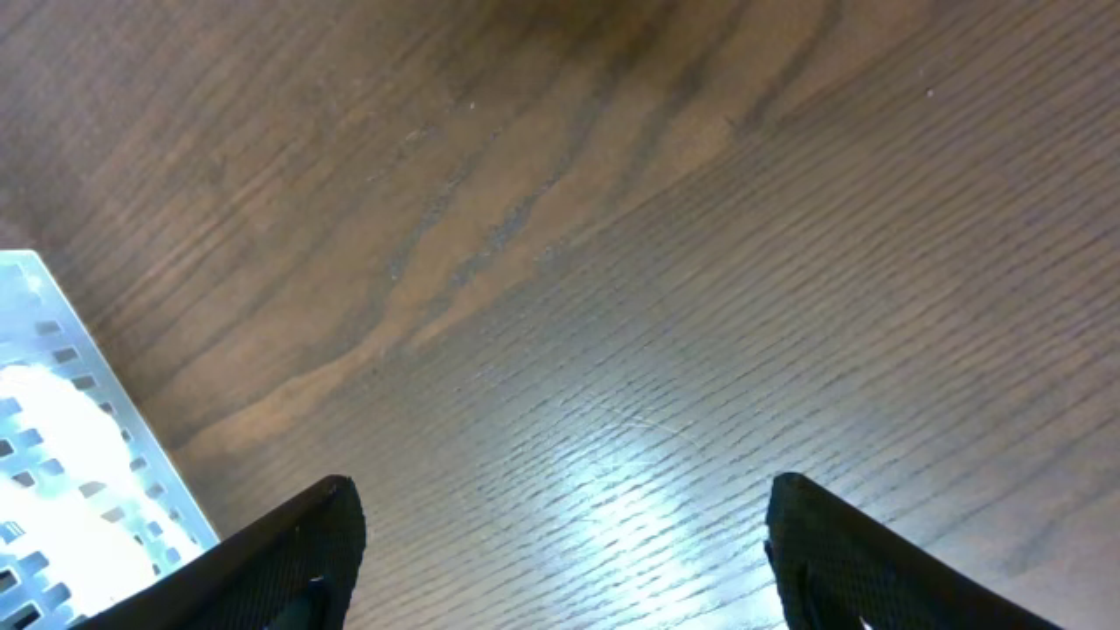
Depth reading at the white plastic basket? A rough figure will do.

about 23cm

